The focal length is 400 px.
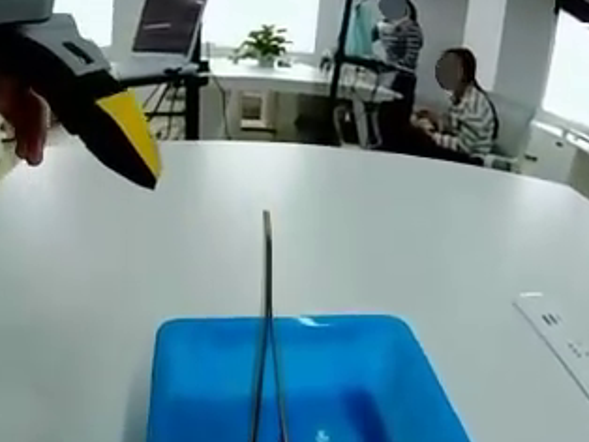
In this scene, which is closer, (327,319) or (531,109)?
(327,319)

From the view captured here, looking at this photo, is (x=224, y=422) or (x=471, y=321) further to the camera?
(x=471, y=321)

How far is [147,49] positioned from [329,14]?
11.978 ft

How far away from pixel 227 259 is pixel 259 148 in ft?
1.158

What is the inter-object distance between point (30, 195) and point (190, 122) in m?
0.542

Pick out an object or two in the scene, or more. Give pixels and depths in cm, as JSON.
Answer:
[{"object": "tweezers", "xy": [267, 336], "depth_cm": 18.0}, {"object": "container", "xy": [346, 392], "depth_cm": 20.1}]

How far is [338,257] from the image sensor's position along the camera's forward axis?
1.143 ft

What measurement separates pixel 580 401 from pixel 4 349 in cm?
40.1

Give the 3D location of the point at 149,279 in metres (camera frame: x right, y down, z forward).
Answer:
(-0.110, 0.043, 0.284)

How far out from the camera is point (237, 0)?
3.638 metres

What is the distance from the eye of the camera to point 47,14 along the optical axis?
6.38 inches

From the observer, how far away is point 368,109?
2223mm

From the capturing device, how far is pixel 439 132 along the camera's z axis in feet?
7.099

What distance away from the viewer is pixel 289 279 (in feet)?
1.010

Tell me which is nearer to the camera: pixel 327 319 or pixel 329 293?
pixel 327 319

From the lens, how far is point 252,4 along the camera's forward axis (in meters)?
3.691

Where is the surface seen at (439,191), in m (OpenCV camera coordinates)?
(0.217, -0.049, 0.570)

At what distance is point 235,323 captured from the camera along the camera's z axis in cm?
17.7
